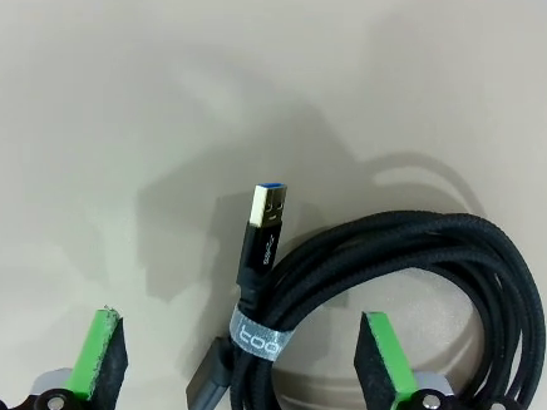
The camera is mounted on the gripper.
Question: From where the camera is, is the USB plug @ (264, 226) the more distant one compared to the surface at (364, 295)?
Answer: No

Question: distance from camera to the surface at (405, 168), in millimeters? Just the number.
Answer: 152

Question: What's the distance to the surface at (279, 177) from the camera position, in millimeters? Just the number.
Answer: 154

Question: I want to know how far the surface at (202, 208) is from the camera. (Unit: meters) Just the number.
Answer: 0.157

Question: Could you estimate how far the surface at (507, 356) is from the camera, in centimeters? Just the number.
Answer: 16.0

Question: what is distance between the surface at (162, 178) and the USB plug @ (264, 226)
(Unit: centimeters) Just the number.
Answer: 4.1

